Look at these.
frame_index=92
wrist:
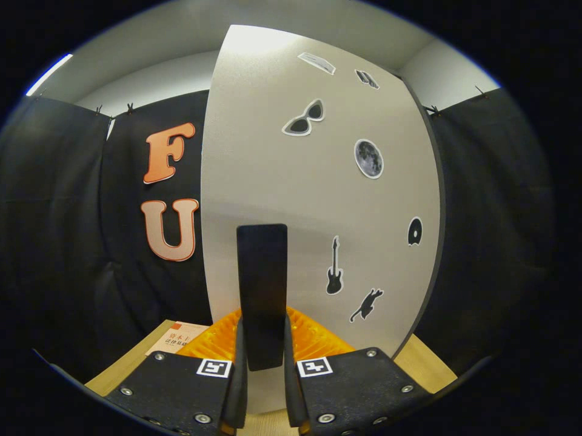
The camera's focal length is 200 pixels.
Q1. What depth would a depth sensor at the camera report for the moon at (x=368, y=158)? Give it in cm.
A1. 19.3 centimeters

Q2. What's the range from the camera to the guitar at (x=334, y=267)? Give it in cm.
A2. 18.6 centimeters

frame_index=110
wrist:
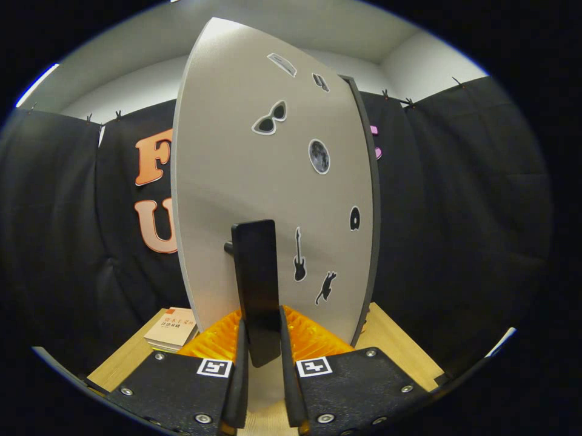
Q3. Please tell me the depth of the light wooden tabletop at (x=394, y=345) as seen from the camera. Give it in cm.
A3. 41.1 centimeters

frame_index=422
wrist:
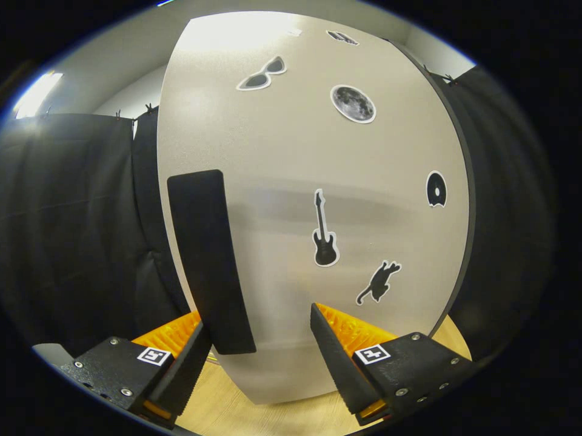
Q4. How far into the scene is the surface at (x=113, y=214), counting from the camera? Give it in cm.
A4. 75.0 centimeters

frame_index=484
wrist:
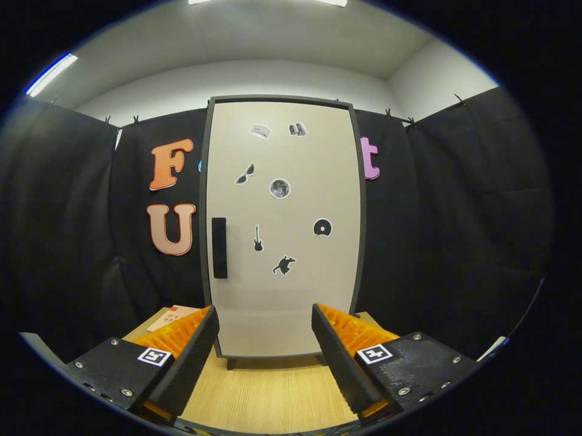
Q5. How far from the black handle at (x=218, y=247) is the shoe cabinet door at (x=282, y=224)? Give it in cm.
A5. 14.3 centimeters

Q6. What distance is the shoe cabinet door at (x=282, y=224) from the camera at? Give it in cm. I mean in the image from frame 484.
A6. 41.0 centimeters

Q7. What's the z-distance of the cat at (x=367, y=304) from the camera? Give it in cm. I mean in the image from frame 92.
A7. 19.8 centimeters

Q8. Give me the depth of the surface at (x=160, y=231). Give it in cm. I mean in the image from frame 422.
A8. 85.3 centimeters

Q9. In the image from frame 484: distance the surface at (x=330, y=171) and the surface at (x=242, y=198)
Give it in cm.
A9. 20.1 centimeters

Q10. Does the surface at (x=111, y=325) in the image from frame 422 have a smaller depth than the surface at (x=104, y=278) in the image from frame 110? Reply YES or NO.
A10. YES

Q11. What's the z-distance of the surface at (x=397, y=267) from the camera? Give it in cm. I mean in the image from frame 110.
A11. 92.1 centimeters

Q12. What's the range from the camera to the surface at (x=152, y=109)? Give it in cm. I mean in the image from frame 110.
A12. 75.1 centimeters

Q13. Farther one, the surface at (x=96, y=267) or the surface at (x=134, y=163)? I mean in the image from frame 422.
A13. The surface at (x=134, y=163)

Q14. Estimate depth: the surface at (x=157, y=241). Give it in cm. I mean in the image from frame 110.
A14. 76.6 centimeters

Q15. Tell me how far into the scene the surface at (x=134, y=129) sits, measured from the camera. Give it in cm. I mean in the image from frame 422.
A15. 85.7 centimeters

